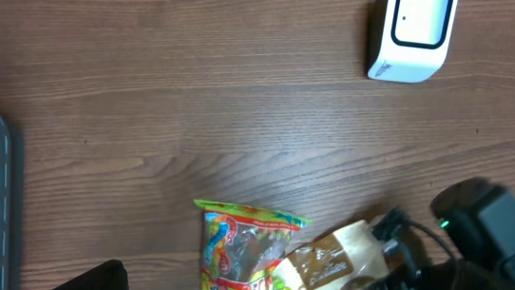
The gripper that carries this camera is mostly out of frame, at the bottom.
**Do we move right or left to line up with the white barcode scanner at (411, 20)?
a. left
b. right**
b.

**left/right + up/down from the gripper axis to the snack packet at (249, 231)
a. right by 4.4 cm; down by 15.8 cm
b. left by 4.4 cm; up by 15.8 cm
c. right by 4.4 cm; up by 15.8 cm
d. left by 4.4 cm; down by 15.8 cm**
d.

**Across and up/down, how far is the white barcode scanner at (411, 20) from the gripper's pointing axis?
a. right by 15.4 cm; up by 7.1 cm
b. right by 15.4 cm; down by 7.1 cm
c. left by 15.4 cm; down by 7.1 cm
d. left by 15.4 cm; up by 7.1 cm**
a.

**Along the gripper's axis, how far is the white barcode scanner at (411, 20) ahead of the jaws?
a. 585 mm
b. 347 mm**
b.

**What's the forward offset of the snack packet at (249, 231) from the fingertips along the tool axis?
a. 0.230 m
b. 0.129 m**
a.

